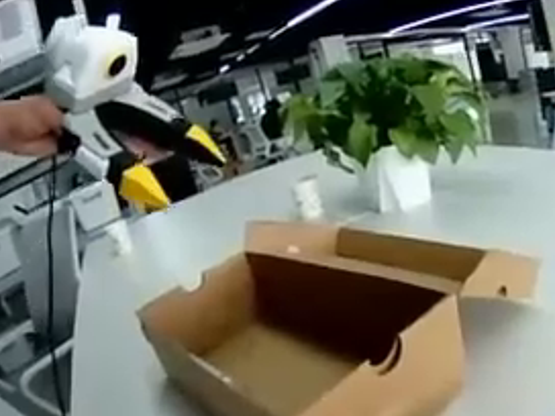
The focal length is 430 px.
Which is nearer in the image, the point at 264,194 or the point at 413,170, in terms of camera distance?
the point at 413,170

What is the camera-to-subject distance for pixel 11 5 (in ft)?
6.423

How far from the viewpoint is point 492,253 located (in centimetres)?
29.9

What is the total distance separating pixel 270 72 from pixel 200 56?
103.9 cm

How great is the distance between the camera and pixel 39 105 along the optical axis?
37.1cm

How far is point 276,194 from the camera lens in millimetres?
1298

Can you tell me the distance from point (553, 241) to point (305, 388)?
1.304ft

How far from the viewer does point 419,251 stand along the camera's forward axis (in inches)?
19.60

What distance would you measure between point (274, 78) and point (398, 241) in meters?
5.992

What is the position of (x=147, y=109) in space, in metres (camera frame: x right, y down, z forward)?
(-0.128, -0.102, 0.407)

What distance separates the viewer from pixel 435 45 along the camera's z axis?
5.786 meters

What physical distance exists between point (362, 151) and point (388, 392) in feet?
1.578

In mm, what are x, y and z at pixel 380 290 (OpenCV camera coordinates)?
(87, 69, 352)

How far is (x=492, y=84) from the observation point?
5.466 meters

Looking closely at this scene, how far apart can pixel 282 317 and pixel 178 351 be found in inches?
6.90

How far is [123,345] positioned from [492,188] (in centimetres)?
73.2

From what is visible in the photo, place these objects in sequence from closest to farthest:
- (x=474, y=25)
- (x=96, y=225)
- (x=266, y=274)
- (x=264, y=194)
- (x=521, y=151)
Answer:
(x=266, y=274)
(x=521, y=151)
(x=264, y=194)
(x=96, y=225)
(x=474, y=25)

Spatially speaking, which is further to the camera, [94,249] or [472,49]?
[472,49]

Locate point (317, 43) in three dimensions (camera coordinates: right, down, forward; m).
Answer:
(0.526, -2.439, 5.985)

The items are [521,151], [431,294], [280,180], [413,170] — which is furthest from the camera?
[280,180]

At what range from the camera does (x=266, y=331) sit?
0.490 m

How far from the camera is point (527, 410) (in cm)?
25.2

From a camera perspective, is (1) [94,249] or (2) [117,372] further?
(1) [94,249]
